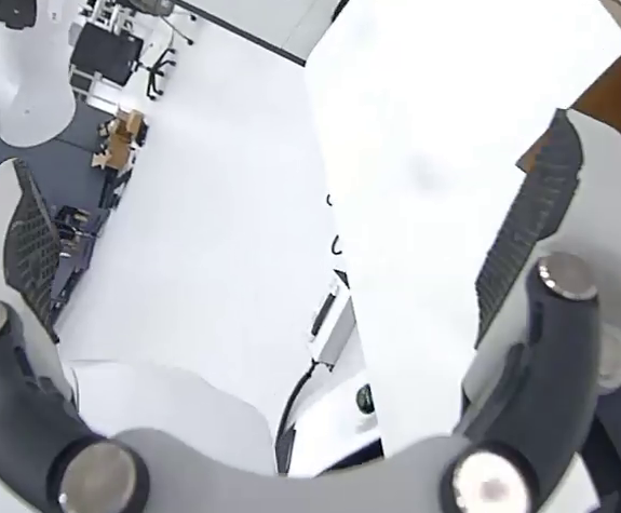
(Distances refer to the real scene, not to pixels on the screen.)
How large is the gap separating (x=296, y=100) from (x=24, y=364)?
2317 mm

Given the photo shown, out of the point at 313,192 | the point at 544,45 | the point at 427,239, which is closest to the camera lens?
the point at 544,45

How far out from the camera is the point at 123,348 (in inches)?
126.61

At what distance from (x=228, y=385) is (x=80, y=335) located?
2.506 m

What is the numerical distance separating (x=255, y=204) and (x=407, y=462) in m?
2.293

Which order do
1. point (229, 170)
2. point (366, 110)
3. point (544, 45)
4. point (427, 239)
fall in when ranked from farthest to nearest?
point (229, 170) > point (366, 110) > point (427, 239) > point (544, 45)

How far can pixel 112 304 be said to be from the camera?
3713 mm

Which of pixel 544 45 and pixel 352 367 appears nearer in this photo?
pixel 544 45

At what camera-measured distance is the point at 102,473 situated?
0.062 metres

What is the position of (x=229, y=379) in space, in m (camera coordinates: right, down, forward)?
(-0.329, 0.452, 2.076)

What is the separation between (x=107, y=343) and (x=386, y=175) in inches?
131.72

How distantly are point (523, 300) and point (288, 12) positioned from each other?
1000 millimetres

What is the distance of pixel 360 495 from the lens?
0.216 ft

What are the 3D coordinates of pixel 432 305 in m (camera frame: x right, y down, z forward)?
(0.089, 0.038, 0.428)

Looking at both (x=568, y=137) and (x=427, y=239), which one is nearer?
(x=568, y=137)

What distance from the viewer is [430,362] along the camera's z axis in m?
0.417

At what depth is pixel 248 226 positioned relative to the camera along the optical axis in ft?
7.615

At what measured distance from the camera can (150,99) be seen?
4.389m

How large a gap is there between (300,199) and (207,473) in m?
1.973

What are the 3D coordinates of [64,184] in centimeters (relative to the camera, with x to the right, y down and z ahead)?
(-216.9, -59.4, 439.4)

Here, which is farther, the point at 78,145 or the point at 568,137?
the point at 78,145

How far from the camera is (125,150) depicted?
4.310 m

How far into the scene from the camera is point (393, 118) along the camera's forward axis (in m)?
0.532
